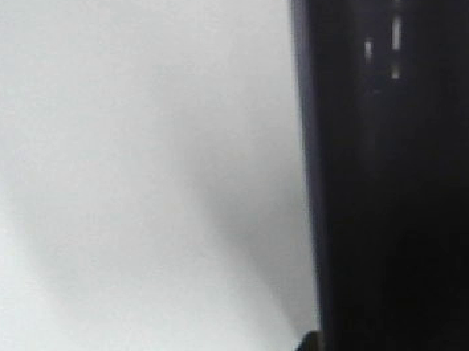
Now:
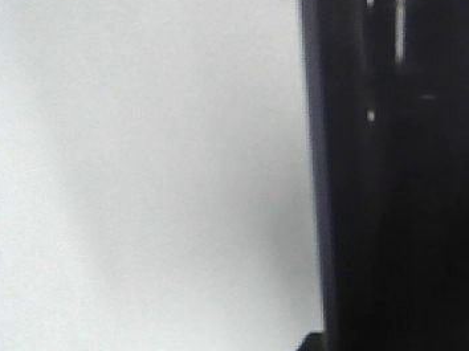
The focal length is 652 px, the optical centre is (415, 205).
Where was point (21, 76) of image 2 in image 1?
out of view
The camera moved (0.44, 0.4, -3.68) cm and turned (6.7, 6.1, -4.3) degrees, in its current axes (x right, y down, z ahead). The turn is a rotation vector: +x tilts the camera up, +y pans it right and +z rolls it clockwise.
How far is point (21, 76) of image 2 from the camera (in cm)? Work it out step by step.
Match in image 1: out of view, so can't triangulate
Depth ≈ 12.7 cm
